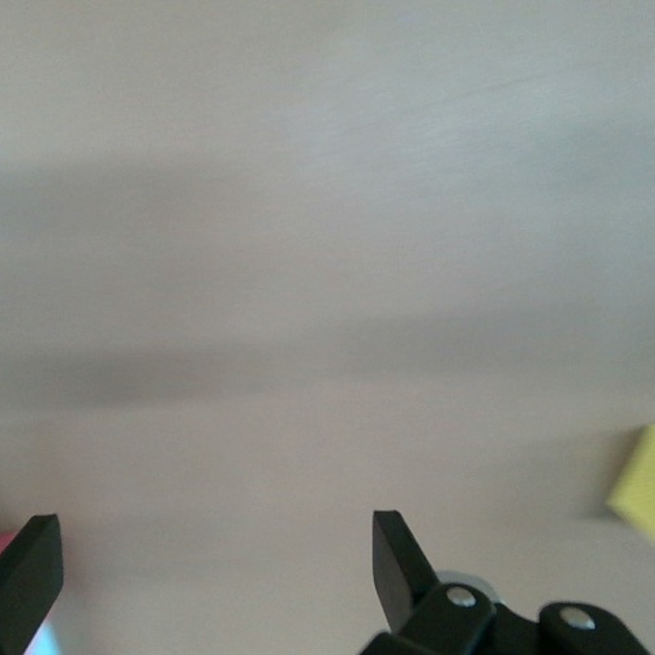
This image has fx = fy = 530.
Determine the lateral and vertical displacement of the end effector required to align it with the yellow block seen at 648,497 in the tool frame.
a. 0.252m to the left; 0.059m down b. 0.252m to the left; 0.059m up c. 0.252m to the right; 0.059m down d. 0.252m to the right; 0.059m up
c.
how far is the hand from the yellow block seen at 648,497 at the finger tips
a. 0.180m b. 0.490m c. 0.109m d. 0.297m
d.
